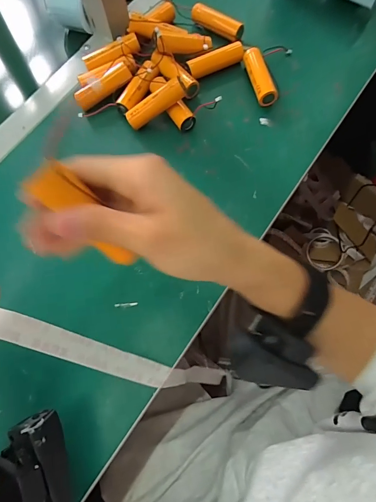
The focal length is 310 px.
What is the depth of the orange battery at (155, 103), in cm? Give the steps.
Opposite edges: (129, 124), (183, 83)
Physical span ≈ 7.4 cm
Apparent span = √((183 - 129)² + (124 - 83)²) = 68 px
Distance from the camera = focal length × physical span / apparent span = 310 × 7.4 / 68 = 33.7 cm
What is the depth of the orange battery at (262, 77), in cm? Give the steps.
Opposite edges: (249, 47), (271, 105)
Physical span ≈ 7.4 cm
Apparent span = √((271 - 249)² + (105 - 47)²) = 62 px
Distance from the camera = focal length × physical span / apparent span = 310 × 7.4 / 62 = 37.0 cm
